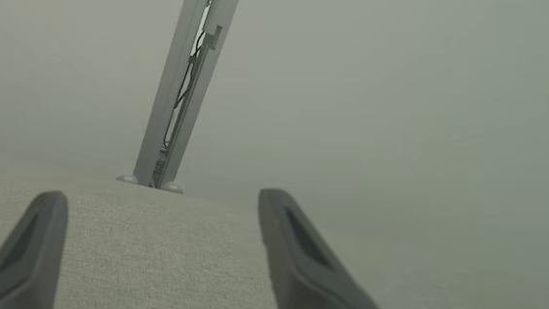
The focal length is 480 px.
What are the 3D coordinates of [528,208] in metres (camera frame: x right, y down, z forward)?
(0.459, 0.101, 0.989)

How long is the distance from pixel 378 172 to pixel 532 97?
10.78 inches

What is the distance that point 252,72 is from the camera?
743mm

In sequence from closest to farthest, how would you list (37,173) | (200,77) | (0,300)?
(0,300)
(37,173)
(200,77)

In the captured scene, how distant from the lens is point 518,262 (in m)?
1.04

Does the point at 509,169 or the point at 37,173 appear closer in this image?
the point at 37,173

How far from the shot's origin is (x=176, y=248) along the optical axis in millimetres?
367

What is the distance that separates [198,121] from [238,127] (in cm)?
6.5

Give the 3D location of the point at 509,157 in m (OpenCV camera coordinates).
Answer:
(0.398, 0.007, 0.929)

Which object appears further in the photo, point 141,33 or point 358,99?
point 358,99

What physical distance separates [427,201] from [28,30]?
72.2 centimetres

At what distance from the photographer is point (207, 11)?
2.256 feet

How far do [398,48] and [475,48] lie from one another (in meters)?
0.13

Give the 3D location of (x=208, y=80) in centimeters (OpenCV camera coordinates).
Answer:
(-9.9, -11.0, 72.7)

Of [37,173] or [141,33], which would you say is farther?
[141,33]

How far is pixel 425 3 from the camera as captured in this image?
772 millimetres

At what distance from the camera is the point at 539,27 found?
2.752 feet

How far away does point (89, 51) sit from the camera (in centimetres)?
65.0

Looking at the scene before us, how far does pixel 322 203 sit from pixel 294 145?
126 millimetres

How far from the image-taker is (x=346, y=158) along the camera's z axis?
2.778ft

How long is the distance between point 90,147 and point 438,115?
0.56 m

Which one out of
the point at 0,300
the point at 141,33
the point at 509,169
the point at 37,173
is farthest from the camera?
the point at 509,169

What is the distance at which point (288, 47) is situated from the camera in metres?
0.74
